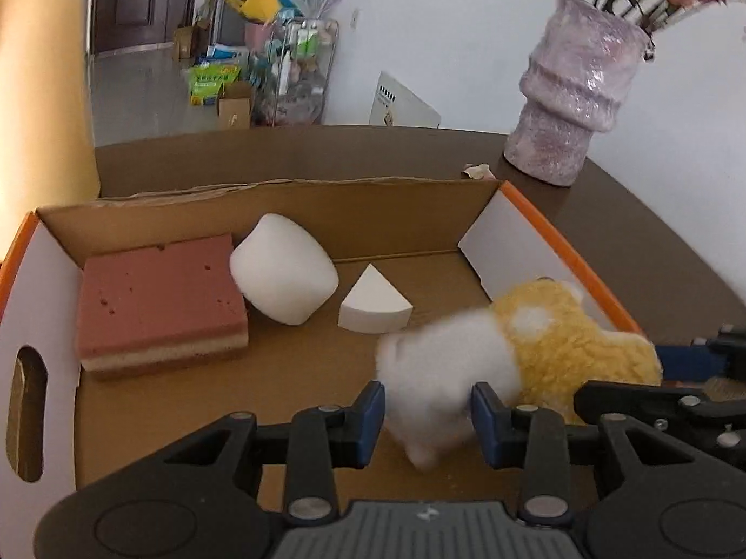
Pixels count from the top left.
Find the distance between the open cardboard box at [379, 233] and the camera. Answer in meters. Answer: 0.279
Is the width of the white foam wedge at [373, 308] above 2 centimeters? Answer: yes
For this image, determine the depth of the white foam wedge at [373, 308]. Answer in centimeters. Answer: 23.7
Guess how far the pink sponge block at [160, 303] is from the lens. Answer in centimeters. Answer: 17.8
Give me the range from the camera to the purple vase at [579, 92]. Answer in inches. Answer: 16.1
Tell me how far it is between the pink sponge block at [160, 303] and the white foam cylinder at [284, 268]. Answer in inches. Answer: 2.8
